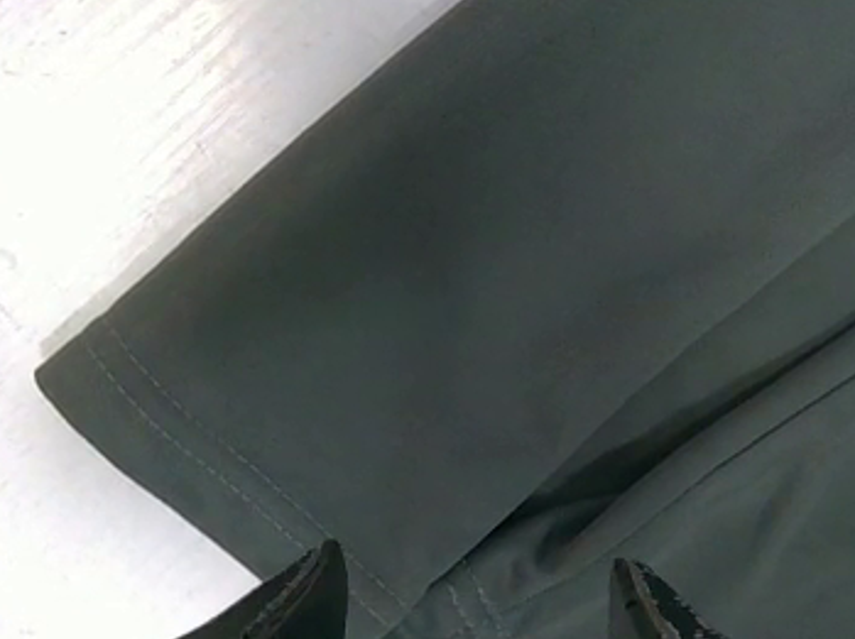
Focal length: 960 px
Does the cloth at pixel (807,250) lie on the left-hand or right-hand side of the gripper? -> Right
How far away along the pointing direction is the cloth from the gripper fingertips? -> Approximately 0.109m
